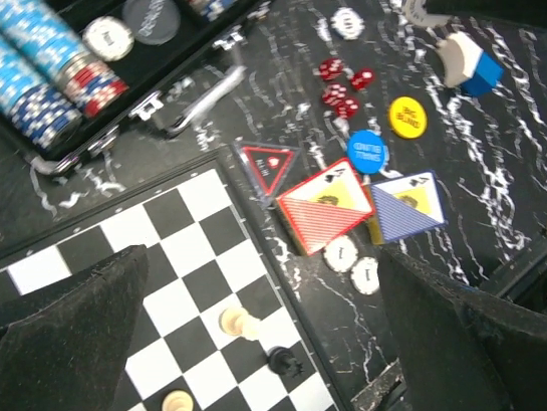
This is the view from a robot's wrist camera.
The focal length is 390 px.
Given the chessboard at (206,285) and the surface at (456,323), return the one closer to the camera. Going with the surface at (456,323).
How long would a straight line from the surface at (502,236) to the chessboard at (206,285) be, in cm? My estimate is 39.3 centimeters.
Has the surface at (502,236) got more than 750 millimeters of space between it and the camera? nope
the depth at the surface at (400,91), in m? 0.477 meters or so.
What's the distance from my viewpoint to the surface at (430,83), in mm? Roughly 496 millimeters from the viewpoint.
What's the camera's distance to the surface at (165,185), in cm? Estimated at 34.1 centimeters.
